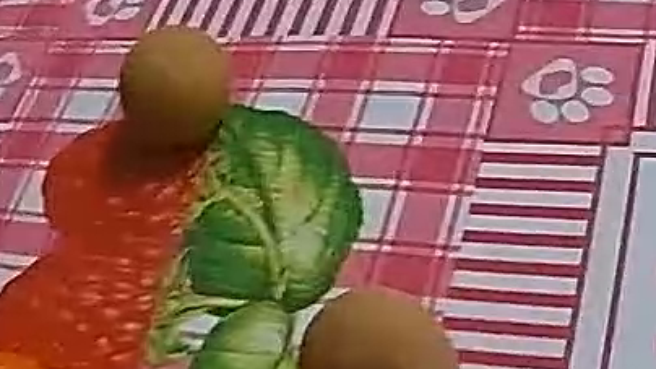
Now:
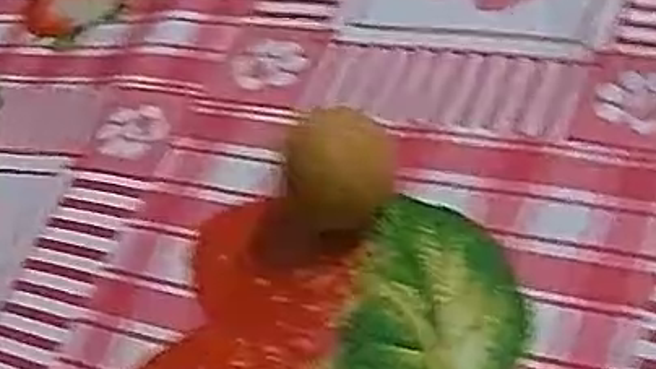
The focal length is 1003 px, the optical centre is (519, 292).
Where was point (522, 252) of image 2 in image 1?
[354, 145]
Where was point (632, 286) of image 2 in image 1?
[459, 165]
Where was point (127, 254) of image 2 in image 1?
out of view
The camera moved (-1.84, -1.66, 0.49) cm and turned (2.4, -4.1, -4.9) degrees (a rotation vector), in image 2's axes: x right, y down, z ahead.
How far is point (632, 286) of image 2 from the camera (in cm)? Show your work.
Same point in image 1: (459, 165)
Lens distortion: small
Corrected for the turn = (459, 165) rotated by (-2.4, 4.1, 4.9) degrees = (540, 206)
Parallax in x = 540 - 632 = -92 px
Pixels from centre = 540 - 519 = 21 px
Depth = (focal length · move right - pixels from centre · move ahead) / parallax = (1003 · (-1.84) - 21 · 0.49) / (-92) = (-1845.52 - 10.29) / (-92) = -1855.81 / (-92) = 20.2 cm
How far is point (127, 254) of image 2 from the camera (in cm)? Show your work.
Same point in image 1: out of view, so can't triangulate
Estimated depth ≈ 22.4 cm
